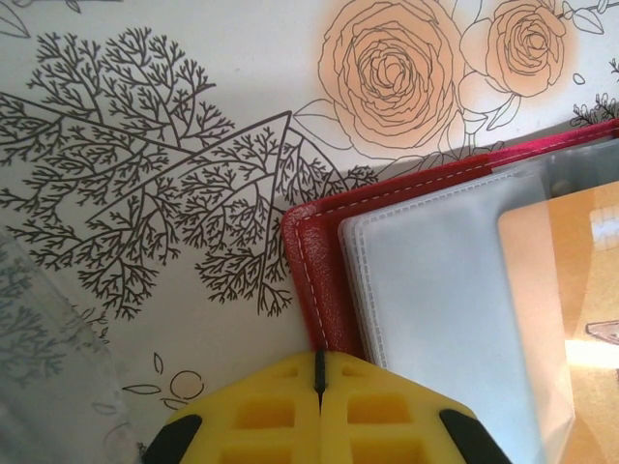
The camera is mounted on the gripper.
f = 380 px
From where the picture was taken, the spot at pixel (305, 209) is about 9 cm away.
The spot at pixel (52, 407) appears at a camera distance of 8 cm.
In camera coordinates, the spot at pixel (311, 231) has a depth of 9 cm.
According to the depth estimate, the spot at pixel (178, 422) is 6 cm from the camera.
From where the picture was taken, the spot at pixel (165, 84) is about 8 cm away.
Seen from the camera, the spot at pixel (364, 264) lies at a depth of 9 cm.
